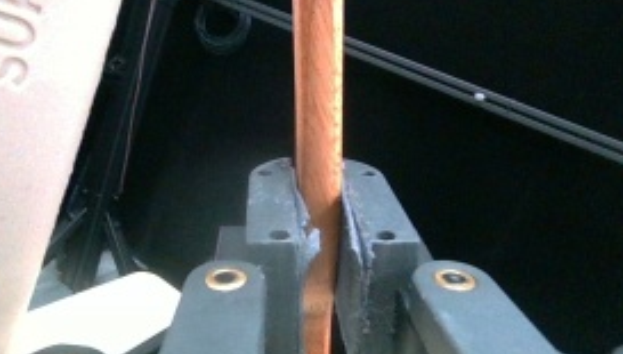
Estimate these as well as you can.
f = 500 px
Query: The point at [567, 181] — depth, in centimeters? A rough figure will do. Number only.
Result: 106
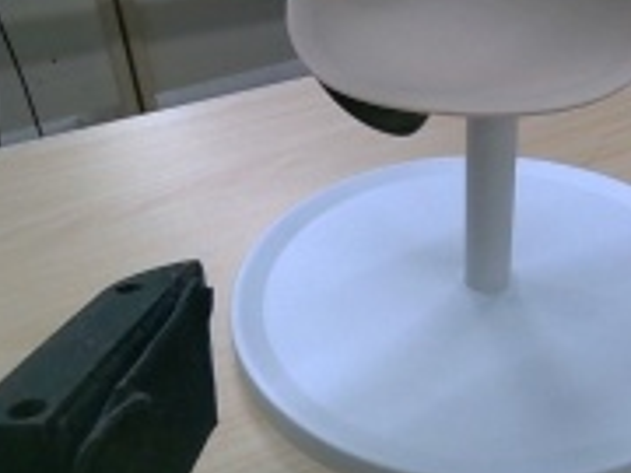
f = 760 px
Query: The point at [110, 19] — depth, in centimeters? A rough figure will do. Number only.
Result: 146
